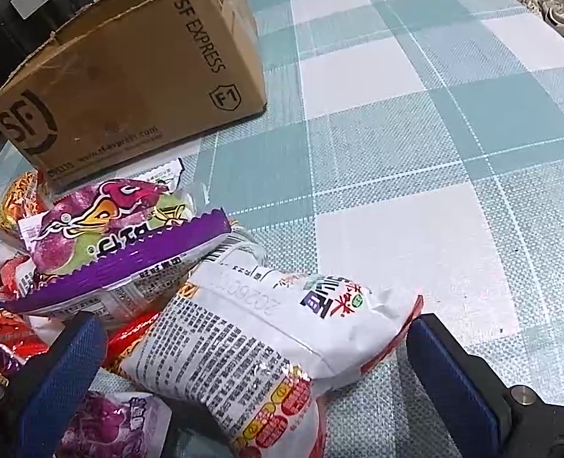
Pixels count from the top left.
closer one? pixel (371, 320) / pixel (515, 17)
Answer in a sentence.
Answer:
It looks like pixel (371, 320) is nearer.
Distance of the purple-edged bag located at (125, 258) from the lens? Answer in a sentence.
Answer:
Its depth is about 11.7 centimetres.
Which of pixel (485, 286) and the box located at (131, 84) is at the greater distance from the camera? Tell me briefly.
Answer:
Looks like the box located at (131, 84).
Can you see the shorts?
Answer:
nope
Give the pixel coordinates of the white snack bag.
Answer:
(269, 342)
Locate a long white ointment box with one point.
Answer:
I can't tell, because I don't see any long white ointment box.
